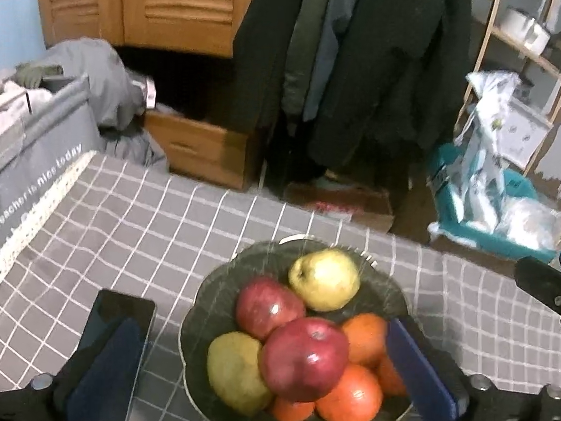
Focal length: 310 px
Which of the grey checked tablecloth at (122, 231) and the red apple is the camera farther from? My answer is the grey checked tablecloth.
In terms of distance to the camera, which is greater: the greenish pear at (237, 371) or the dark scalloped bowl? I'd go with the dark scalloped bowl.
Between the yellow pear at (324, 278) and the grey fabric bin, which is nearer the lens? Closer: the yellow pear
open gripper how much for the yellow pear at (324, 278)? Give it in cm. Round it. Just about 7 cm.
